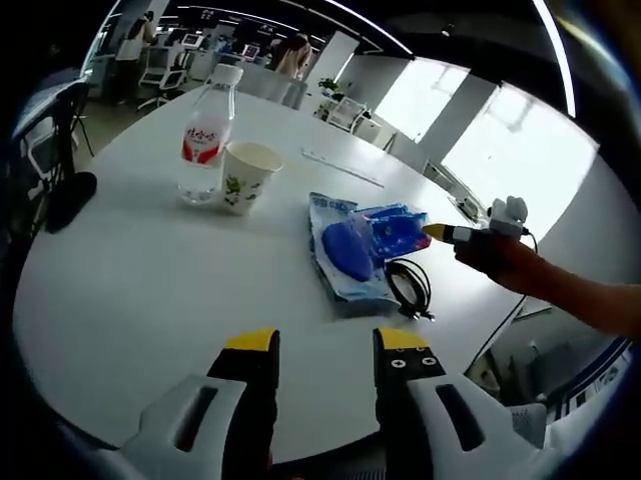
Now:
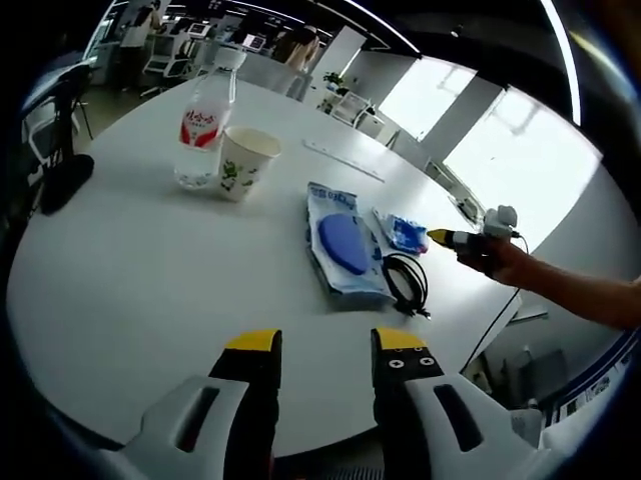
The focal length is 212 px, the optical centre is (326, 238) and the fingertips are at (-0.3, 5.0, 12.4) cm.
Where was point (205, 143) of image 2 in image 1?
[208, 160]
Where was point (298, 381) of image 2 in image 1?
[300, 386]
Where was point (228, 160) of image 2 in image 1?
[231, 176]
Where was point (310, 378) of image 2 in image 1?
[316, 383]
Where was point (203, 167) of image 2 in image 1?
[207, 183]
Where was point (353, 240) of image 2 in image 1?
[356, 248]
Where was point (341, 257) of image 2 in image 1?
[345, 265]
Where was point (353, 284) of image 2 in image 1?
[358, 292]
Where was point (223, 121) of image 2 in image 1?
[224, 138]
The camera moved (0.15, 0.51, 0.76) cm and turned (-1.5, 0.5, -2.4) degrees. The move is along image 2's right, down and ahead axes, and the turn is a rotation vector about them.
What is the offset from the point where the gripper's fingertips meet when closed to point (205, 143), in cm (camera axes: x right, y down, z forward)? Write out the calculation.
Match in image 1: (208, 160)
Lens distortion: too large to triangulate
Depth by eye ≈ 18.2 cm
Right of the camera ≈ -12.9 cm
Down from the camera ≈ -10.1 cm
Offset = (right, down, depth) - fingertips = (-12.9, -10.1, 18.2) - (-0.3, 5.0, 12.4) = (-12.6, -15.1, 5.8) cm
Between the fingers? no
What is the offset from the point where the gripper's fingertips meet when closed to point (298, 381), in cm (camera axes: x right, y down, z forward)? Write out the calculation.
Match in image 1: (300, 386)
Lens distortion: too large to triangulate
Depth by eye ≈ 15.1 cm
Right of the camera ≈ -2.4 cm
Down from the camera ≈ 12.3 cm
Offset = (right, down, depth) - fingertips = (-2.4, 12.3, 15.1) - (-0.3, 5.0, 12.4) = (-2.1, 7.3, 2.7) cm
Between the fingers? no
